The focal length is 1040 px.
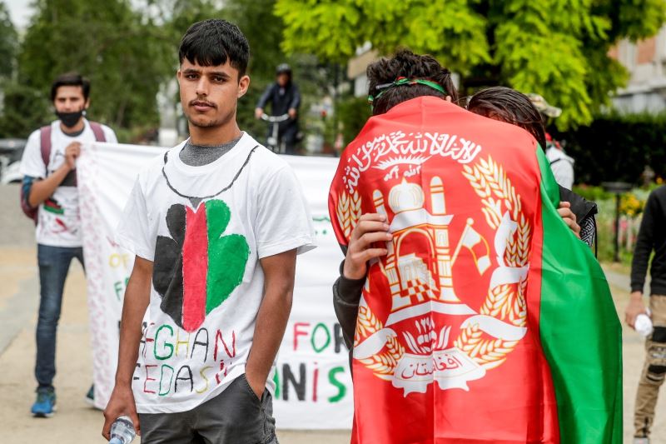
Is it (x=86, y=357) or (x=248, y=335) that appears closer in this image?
(x=248, y=335)

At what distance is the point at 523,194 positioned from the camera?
2682mm

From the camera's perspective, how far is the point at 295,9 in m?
16.7

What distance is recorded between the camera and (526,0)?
15.5 meters

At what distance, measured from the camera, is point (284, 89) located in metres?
16.4

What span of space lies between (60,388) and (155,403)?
4276 millimetres

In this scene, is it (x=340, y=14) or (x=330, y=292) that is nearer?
(x=330, y=292)

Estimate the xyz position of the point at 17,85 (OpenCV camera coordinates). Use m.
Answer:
(-16.57, -7.18, 54.75)

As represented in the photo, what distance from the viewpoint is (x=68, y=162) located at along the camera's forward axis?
6.30 metres

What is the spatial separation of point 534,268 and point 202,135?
3.71 feet

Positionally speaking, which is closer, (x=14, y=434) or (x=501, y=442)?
(x=501, y=442)

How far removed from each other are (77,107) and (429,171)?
420 cm

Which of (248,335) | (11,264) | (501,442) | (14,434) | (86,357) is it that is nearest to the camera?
(501,442)

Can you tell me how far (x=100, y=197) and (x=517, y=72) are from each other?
34.3ft

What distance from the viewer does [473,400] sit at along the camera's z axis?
2.64 meters

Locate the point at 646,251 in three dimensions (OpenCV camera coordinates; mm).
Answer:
(1706, 163, 5668)

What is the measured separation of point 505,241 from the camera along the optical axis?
268 cm

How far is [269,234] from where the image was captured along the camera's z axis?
10.3ft

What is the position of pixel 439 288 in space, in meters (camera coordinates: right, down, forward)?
(0.27, 0.17, 2.68)

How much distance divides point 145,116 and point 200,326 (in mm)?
43947

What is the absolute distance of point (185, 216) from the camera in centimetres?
316

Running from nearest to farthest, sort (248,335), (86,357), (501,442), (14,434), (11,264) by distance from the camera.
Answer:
1. (501,442)
2. (248,335)
3. (14,434)
4. (86,357)
5. (11,264)

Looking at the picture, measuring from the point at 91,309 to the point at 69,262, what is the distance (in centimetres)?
32
